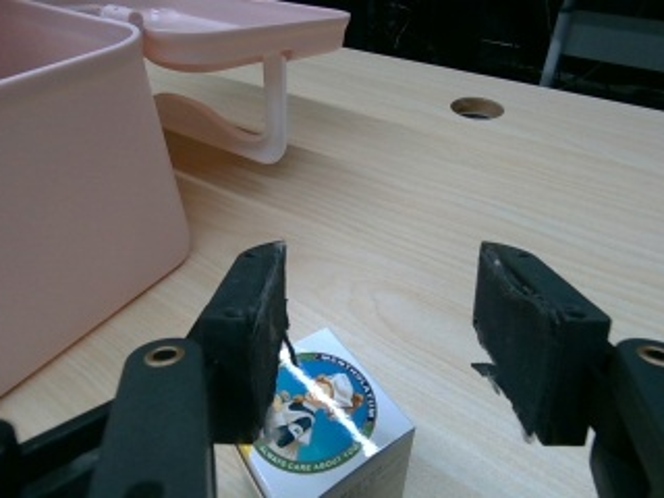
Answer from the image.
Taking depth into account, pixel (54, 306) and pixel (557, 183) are 32.2cm apart.
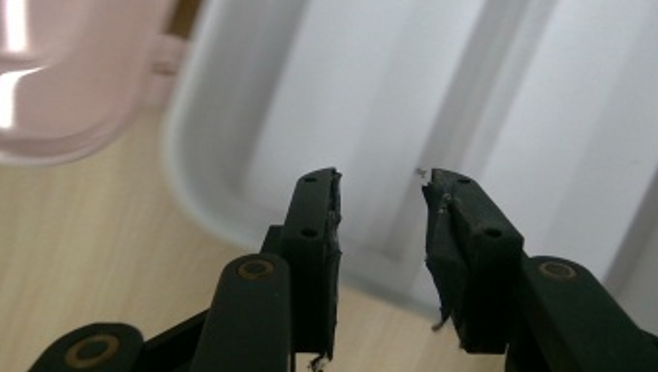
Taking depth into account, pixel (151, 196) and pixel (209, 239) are 4.2cm apart.
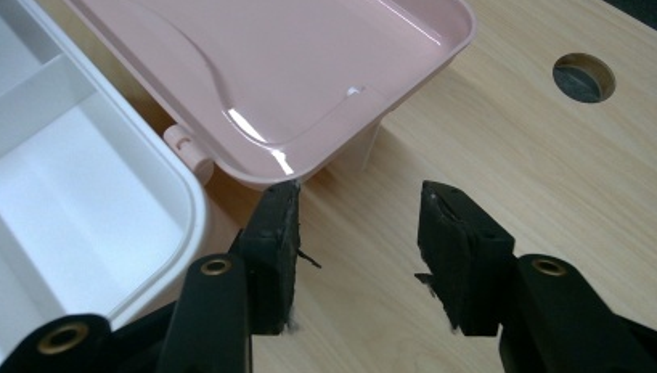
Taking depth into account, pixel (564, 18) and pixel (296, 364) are 35.8cm apart.
